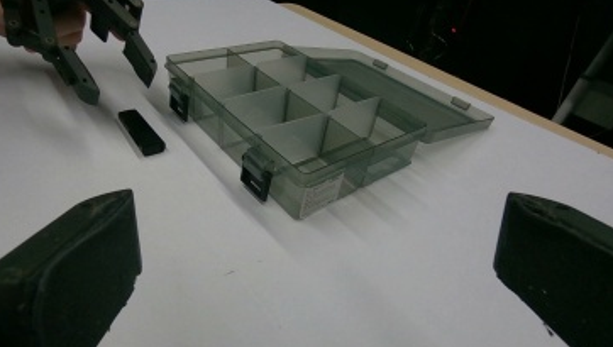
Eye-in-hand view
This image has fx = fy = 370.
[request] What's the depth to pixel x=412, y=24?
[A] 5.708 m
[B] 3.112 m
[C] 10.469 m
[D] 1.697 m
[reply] D
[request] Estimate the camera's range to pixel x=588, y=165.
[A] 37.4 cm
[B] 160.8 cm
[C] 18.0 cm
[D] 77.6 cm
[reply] A
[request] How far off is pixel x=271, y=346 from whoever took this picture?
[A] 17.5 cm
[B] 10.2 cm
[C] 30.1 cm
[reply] A
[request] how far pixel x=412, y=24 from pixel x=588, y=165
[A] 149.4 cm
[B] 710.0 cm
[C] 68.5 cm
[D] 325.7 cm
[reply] A
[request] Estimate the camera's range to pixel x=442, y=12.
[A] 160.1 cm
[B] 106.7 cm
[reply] A
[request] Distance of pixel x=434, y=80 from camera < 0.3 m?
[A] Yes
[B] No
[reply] B
